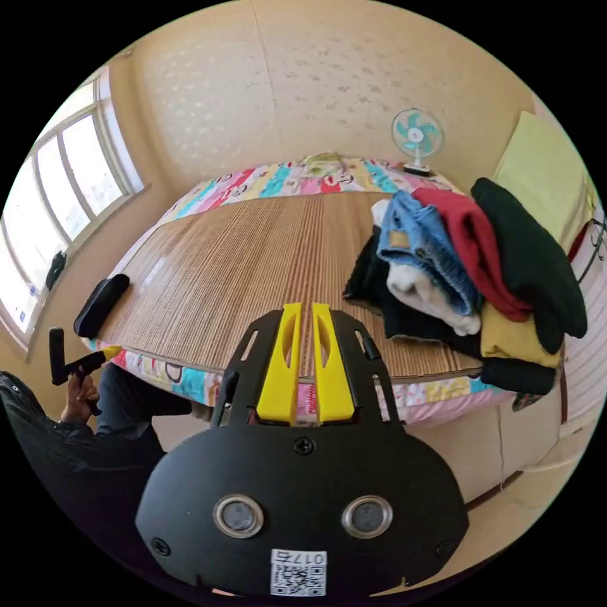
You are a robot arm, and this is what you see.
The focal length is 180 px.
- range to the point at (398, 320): 0.3m
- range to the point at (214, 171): 1.3m
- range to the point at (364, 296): 0.4m
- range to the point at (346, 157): 1.2m
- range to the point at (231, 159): 1.2m
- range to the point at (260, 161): 1.3m
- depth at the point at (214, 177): 1.4m
